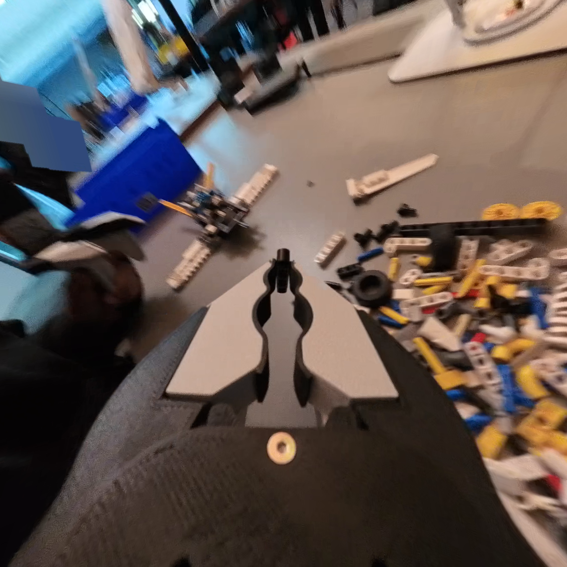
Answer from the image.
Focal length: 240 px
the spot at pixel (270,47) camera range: 58.6 cm
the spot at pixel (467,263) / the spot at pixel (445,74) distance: 28.8 cm
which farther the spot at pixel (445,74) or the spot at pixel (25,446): The spot at pixel (445,74)
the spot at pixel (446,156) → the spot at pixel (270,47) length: 60.9 cm
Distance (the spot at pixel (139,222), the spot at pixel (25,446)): 23.1 cm
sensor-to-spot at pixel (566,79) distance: 21.1 cm
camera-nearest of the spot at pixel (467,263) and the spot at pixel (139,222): The spot at pixel (467,263)
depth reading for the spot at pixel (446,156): 23.2 cm
